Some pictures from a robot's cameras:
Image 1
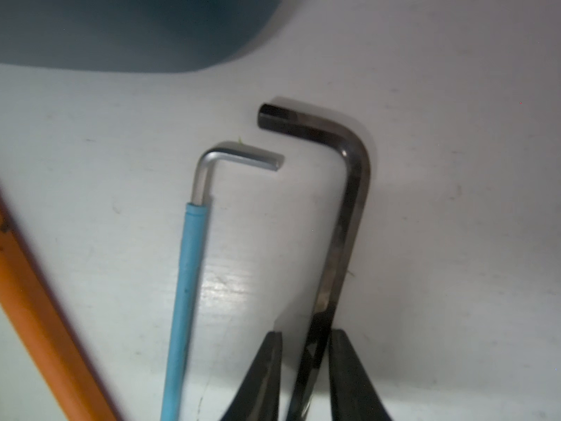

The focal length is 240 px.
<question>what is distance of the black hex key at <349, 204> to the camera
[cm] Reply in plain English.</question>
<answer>Maybe 7.3 centimeters.</answer>
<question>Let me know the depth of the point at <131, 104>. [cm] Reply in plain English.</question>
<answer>Its depth is about 7.6 centimeters.</answer>
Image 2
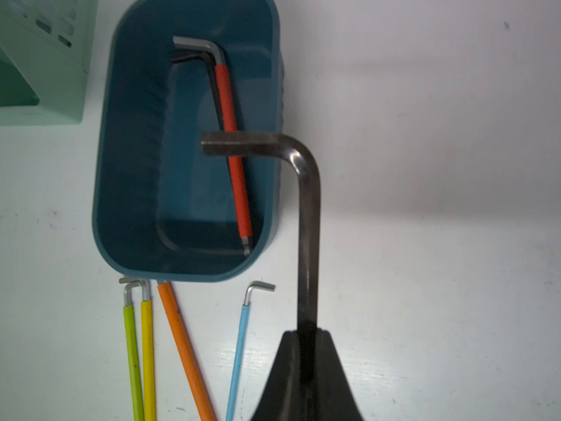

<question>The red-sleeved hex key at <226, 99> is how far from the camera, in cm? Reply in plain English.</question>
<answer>Somewhere near 25.6 centimeters.</answer>
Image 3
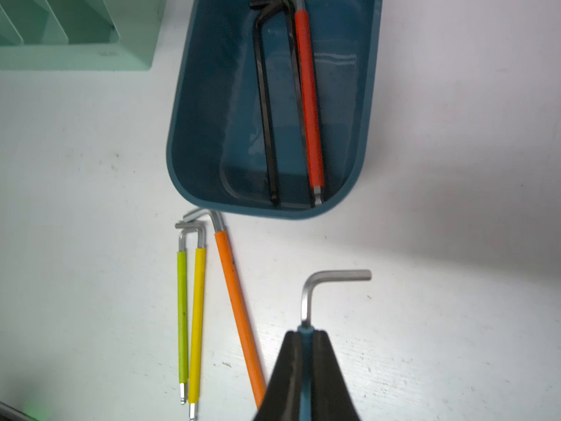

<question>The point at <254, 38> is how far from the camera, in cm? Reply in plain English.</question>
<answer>26.8 centimeters.</answer>
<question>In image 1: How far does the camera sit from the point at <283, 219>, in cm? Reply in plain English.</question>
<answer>Around 7.9 centimeters.</answer>
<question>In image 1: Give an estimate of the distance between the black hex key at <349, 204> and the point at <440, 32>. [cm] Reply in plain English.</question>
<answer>It comes to 5.4 centimeters.</answer>
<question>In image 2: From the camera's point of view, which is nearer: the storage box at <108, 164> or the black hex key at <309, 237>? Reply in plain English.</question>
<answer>Closer: the black hex key</answer>
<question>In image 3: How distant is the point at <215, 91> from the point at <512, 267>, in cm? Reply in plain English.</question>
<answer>Estimated: 31.0 centimeters.</answer>
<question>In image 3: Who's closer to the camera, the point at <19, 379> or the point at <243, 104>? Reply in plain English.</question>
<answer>The nearer one is the point at <243, 104>.</answer>
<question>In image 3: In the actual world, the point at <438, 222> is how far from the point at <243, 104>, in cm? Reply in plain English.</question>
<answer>Straight line: 22.8 centimeters.</answer>
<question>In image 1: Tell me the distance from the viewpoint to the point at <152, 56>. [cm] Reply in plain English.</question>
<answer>7.3 centimeters or so.</answer>
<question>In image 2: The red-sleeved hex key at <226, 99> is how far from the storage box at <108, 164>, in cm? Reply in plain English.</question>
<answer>12.6 centimeters</answer>
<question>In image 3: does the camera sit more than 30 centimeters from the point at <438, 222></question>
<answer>no</answer>
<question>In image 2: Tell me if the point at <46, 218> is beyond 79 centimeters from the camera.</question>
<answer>no</answer>
